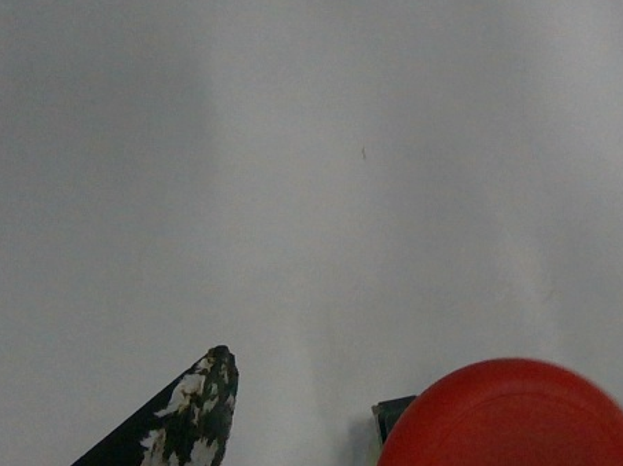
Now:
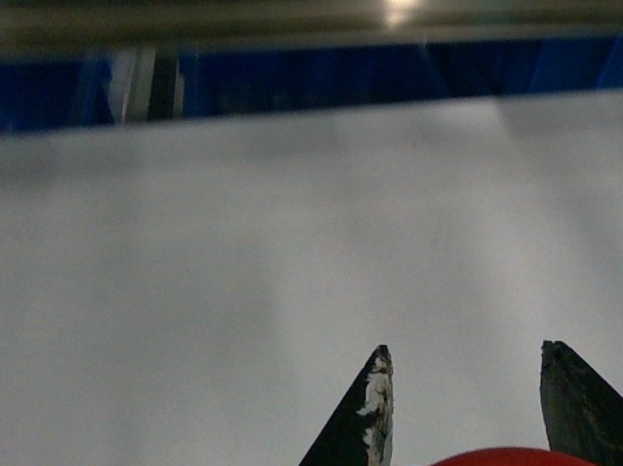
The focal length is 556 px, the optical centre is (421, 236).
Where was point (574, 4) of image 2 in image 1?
out of view
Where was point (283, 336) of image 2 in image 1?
[217, 110]
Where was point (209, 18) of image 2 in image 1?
out of view
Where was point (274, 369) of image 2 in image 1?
[200, 157]
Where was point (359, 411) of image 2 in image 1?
on the gripper
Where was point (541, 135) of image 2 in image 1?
out of view
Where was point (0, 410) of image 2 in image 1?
out of view
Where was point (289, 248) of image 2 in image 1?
out of view
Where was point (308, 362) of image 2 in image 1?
[255, 149]
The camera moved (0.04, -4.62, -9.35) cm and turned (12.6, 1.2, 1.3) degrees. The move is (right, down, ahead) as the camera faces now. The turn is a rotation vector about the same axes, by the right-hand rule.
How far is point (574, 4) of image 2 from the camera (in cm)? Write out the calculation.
Same point in image 1: out of view, so can't triangulate
Estimated depth ≈ 28.3 cm
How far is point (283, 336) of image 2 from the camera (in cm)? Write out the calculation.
Same point in image 1: (217, 110)
Lens distortion: small
Corrected for the turn = (217, 110) rotated by (-12.6, -1.2, -1.3) degrees = (207, 239)
Disparity in y = 239 − 336 = -97 px
Pixels from centre = 239 − 236 = 3 px
Depth = (focal length × move down − pixels from centre × move ahead) / disparity = (556 × (-4.62) − 3 × (-9.35)) / (-97) = (-2568.72 − (-28.05)) / (-97) = -2540.67 / (-97) = 26.2 cm
